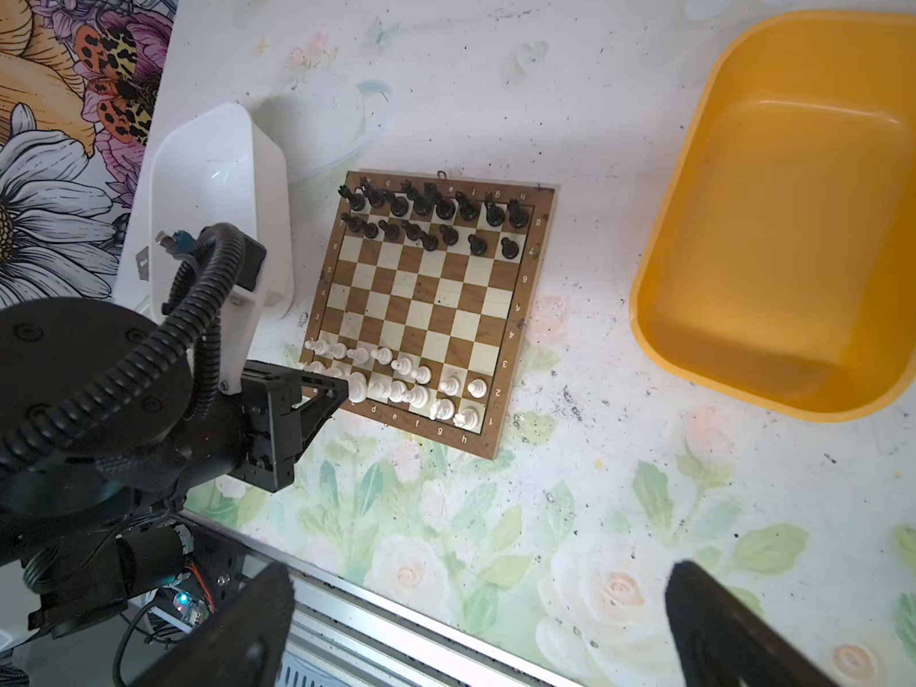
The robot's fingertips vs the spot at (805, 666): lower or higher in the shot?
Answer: Higher.
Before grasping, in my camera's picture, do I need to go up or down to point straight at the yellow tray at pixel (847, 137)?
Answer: Up.
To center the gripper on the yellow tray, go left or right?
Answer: Right.
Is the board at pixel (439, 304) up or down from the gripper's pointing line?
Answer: Down.
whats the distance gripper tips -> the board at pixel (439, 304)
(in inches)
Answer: Roughly 12.0 inches.
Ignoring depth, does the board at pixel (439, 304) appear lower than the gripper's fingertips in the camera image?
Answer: No.
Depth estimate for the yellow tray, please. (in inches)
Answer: Roughly 11.6 inches.
